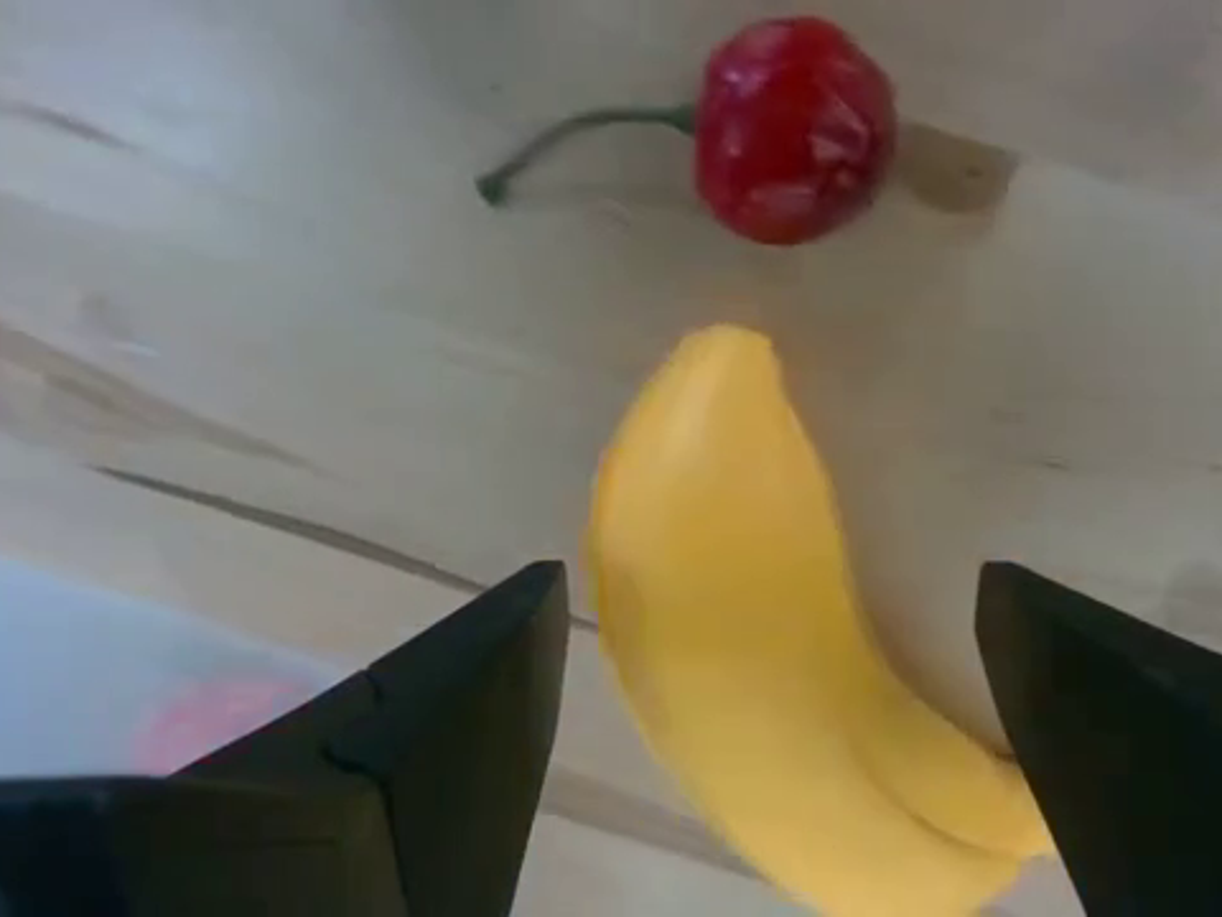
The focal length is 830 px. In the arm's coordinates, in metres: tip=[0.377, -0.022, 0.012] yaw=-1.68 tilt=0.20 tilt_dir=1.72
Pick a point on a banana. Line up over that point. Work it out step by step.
Banana: at (759, 638)
Spot straight below the gripper: (811, 555)
Error right in the picture ≈ -0.006 m
Error up in the picture ≈ -0.012 m
Picture right, in the arm's axes = (cos(yaw), sin(yaw)) = (cos(-1.68), sin(-1.68)) = (-0.109, -0.994)
Picture up, in the arm's axes = (-sin(yaw), cos(yaw)) = (0.994, -0.109)
Move = error right * picture right + error up * picture up = -0.006 * (-0.109, -0.994) + (-0.012) * (0.994, -0.109) = (-0.011, 0.007) m
Target = tip + move = (0.377, -0.022) + (-0.011, 0.007) = (0.366, -0.015) m
Length of the move = sqrt((-0.011)^2 + 0.007^2) = 0.013 m
Already lined up (within 0.02 m)? 0.013 < 0.02, so yes
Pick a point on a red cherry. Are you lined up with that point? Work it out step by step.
Red cherry: at (793, 128)
Spot straight below the gripper: (811, 555)
Error right in the picture ≈ -0.003 m
Error up in the picture ≈ 0.058 m
Picture right, in the arm's axes = (cos(yaw), sin(yaw)) = (cos(-1.68), sin(-1.68)) = (-0.109, -0.994)
Picture up, in the arm's axes = (-sin(yaw), cos(yaw)) = (0.994, -0.109)
Move = error right * picture right + error up * picture up = -0.003 * (-0.109, -0.994) + 0.058 * (0.994, -0.109) = (0.058, -0.003) m
Target = tip + move = (0.377, -0.022) + (0.058, -0.003) = (0.435, -0.025) m
Length of the move = sqrt(0.058^2 + (-0.003)^2) = 0.058 m
Lined up (within 0.02 m)? 0.058 >= 0.02, so no
